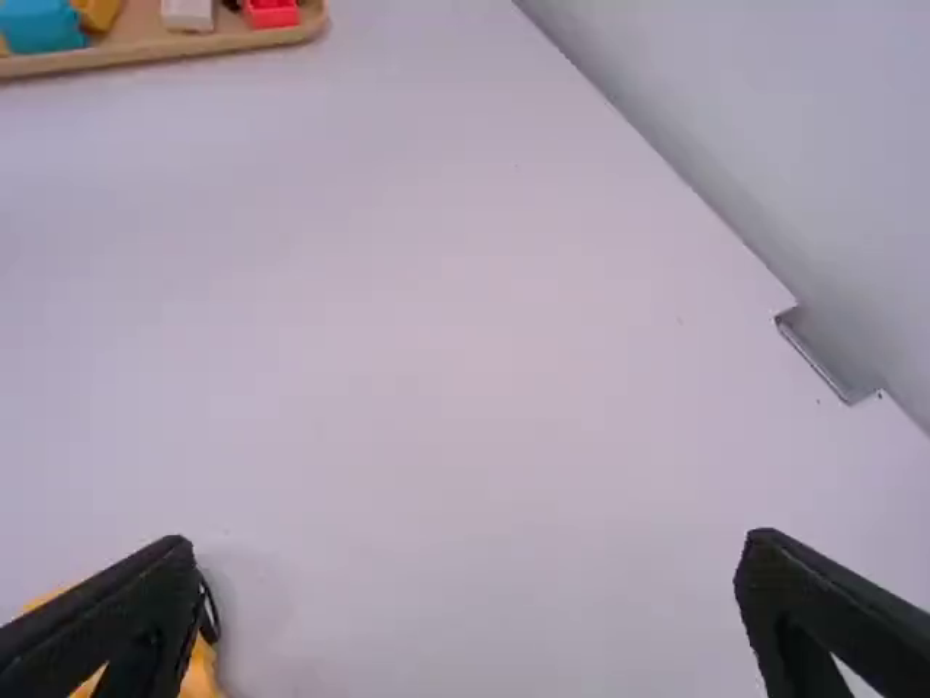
How far does the hand have to reach forward to get level with the block at (192,21)?
[1] 71.6 cm
[2] 257.4 cm
[3] 37.8 cm
[4] 135.8 cm

3

Based on the hand-eye camera, up or down to aim at the block at (192,21)?
[1] up
[2] down

1

What's the horizontal offset of the block at (192,21) from the tool tip in this view?
[1] 19.1 cm to the left
[2] 19.1 cm to the right

1

